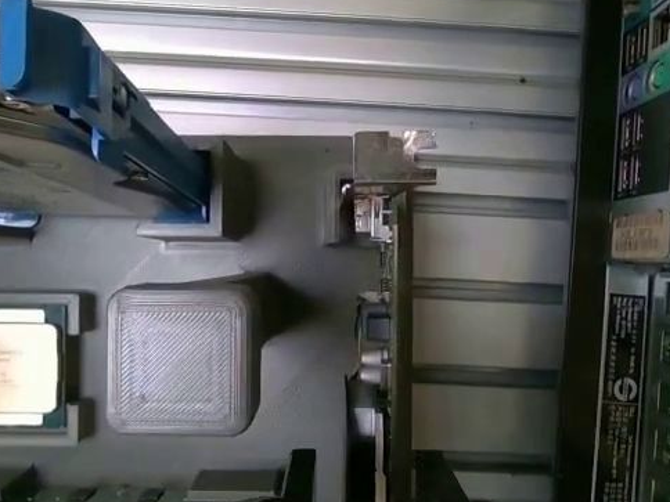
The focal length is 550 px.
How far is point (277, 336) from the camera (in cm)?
24.4
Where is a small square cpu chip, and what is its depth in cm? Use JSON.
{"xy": [11, 367], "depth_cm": 22.8}
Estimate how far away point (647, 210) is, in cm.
20.9
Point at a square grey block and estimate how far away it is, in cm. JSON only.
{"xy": [180, 358], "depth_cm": 10.4}
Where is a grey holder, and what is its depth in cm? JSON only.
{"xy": [298, 237], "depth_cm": 24.5}
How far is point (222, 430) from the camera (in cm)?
10.5
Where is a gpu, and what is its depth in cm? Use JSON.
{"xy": [393, 320], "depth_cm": 16.8}
